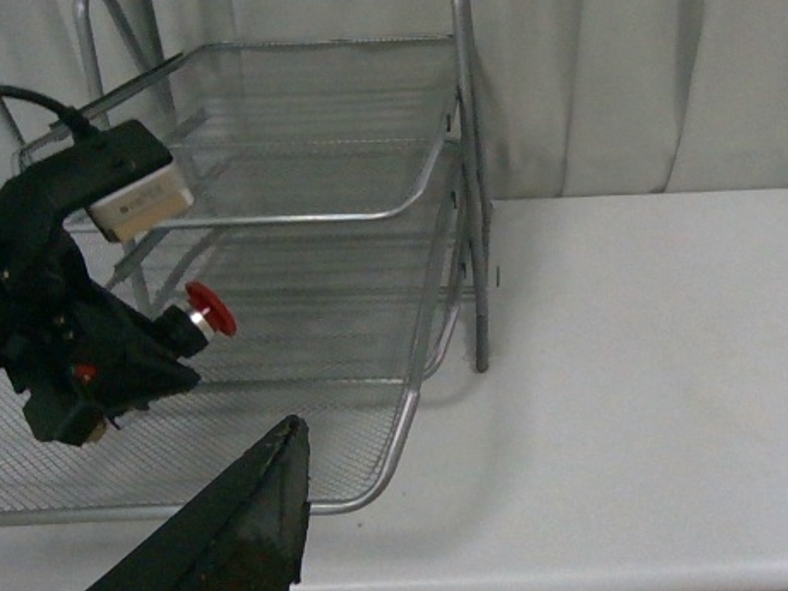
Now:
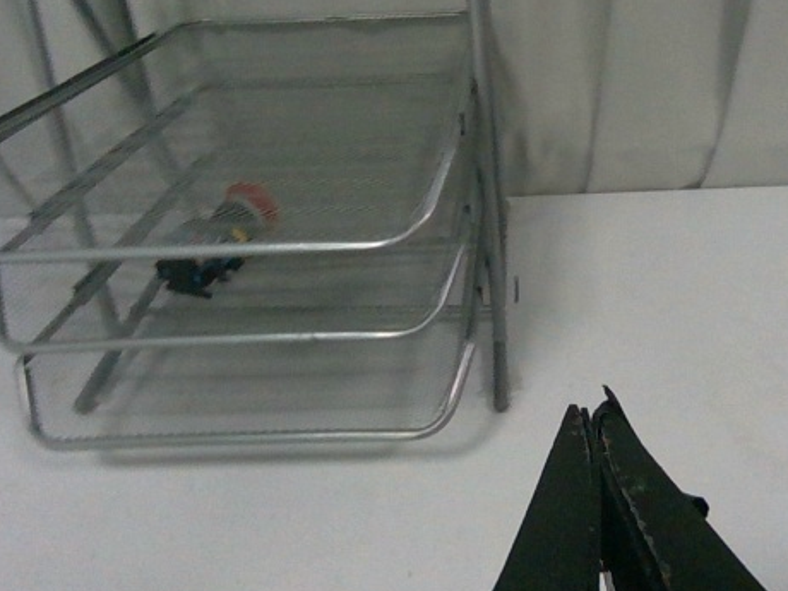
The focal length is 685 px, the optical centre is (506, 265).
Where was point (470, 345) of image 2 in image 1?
[455, 309]
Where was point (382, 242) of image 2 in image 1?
[382, 214]
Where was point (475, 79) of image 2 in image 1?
[460, 89]
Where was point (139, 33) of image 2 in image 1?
[166, 51]
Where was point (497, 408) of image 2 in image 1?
[479, 369]
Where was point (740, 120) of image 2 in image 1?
[697, 130]
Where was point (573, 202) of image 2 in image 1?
[549, 205]
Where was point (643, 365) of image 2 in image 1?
[606, 336]
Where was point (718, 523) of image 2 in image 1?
[663, 455]
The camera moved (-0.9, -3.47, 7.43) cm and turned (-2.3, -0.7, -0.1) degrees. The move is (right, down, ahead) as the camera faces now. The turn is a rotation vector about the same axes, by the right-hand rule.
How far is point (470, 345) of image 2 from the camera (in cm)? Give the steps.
Match in image 1: (455, 309)
Lens distortion: small
Without the rotation = (455, 309) rotated by (2.3, 0.7, 0.1) degrees = (463, 281)
Shift in y = 281 - 345 = -64 px
Pixels from centre = 281 - 265 = 16 px
Depth = (focal length * move down - pixels from centre * move ahead) / shift = (685 * (-3.47) - 16 * 7.43) / (-64) = (-2376.95 - 118.88) / (-64) = -2495.83 / (-64) = 39.0 cm
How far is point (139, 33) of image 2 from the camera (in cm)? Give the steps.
Match in image 1: (166, 51)
Lens distortion: small
Without the rotation = (166, 51) rotated by (2.3, 0.7, 0.1) degrees = (172, 21)
Shift in x = 172 - 139 = 33 px
Pixels from centre = 172 - 506 = -334 px
Depth = (focal length * move right - pixels from centre * move ahead) / shift = (685 * (-0.9) - (-334) * 7.43) / 33 = (-616.5 - (-2481.62)) / 33 = 1865.12 / 33 = 56.5 cm
